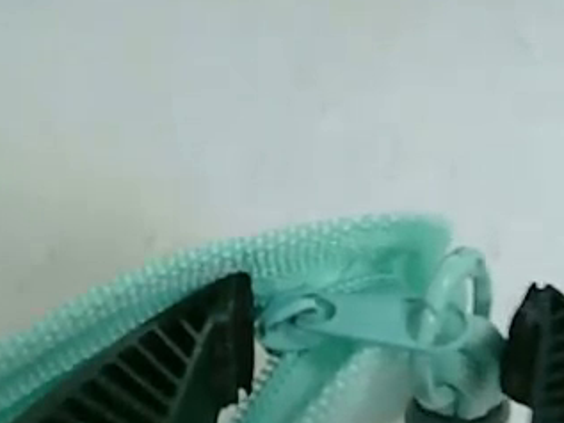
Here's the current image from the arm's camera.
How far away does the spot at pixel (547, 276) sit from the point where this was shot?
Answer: 303 millimetres.
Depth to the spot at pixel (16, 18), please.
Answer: 344 millimetres.
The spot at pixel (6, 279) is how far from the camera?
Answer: 307 millimetres.
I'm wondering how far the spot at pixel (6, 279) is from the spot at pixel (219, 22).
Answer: 136 millimetres.
